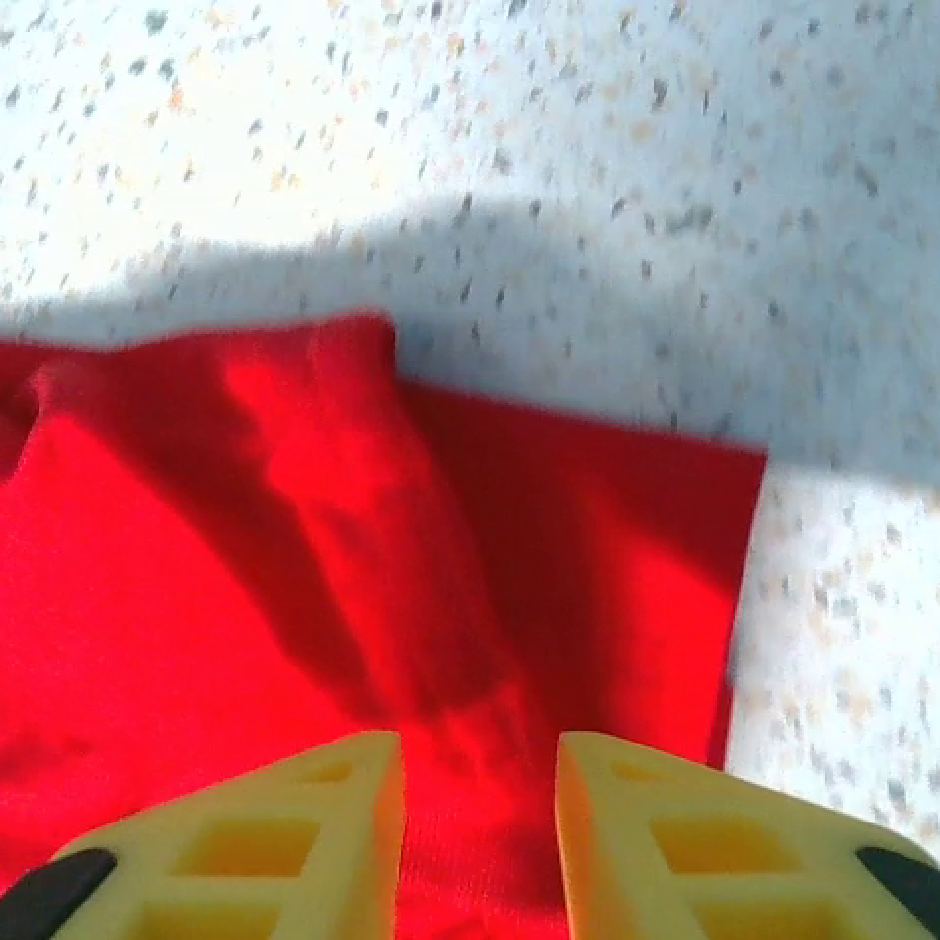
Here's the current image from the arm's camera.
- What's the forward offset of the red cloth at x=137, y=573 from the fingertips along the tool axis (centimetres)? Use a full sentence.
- In the gripper's forward direction, the gap from the tips to the red cloth at x=137, y=573 measures 4.8 cm.
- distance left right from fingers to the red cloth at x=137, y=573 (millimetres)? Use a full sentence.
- Seen from the wrist camera, the red cloth at x=137, y=573 is offset from the fingertips by 61 mm left.
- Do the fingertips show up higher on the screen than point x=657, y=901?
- Yes.
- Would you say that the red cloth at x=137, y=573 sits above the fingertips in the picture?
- Yes.
